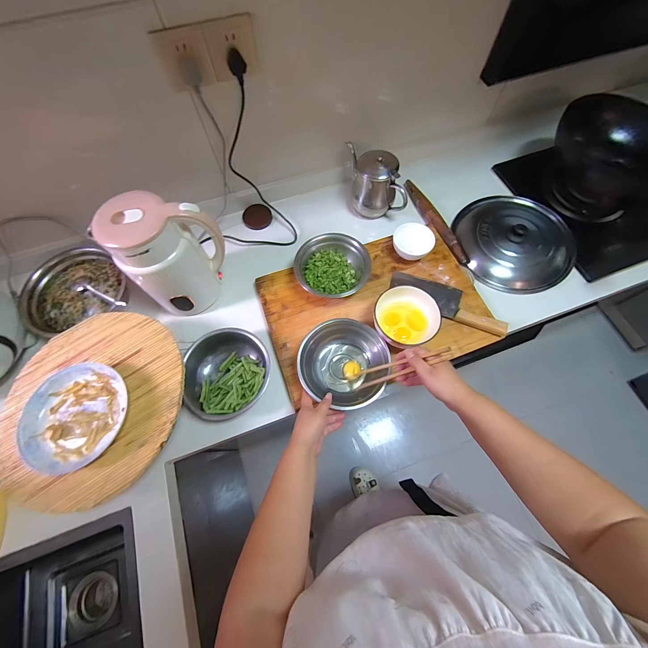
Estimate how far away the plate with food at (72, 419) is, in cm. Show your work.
Opposite edges: (72, 365), (72, 473)
Physical size ≈ 19.1 cm
Apparent size = 473 − 365 = 108 px
Focal length ≈ 290 px
Depth = focal length × physical size / apparent size = 290 × 19.1 / 108 = 51.3 cm
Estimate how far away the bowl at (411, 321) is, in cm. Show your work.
Opposite edges: (373, 317), (441, 317)
Physical size ≈ 15.0 cm
Apparent size = 441 − 373 = 68 px
Depth = focal length × physical size / apparent size = 290 × 15.0 / 68 = 64.0 cm
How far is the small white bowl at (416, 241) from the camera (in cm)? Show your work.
Opposite edges: (392, 241), (436, 241)
Physical size ≈ 10.8 cm
Apparent size = 436 − 392 = 44 px
Depth = focal length × physical size / apparent size = 290 × 10.8 / 44 = 71.2 cm
